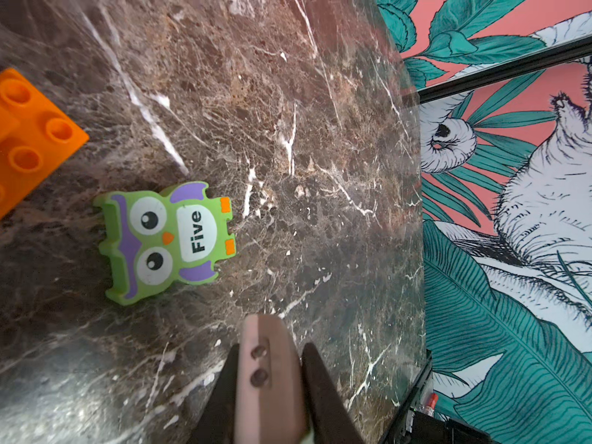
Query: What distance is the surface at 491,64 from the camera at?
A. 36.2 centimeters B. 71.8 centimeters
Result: B.
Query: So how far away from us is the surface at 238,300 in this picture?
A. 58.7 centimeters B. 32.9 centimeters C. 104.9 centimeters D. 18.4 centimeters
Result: D.
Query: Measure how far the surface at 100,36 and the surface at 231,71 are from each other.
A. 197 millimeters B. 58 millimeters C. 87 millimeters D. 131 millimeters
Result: C.
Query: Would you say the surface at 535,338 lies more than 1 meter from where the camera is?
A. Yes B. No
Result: B.
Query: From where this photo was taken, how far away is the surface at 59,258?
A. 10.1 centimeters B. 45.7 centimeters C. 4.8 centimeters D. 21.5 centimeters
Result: A.
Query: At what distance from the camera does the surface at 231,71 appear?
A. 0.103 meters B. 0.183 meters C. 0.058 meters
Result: B.
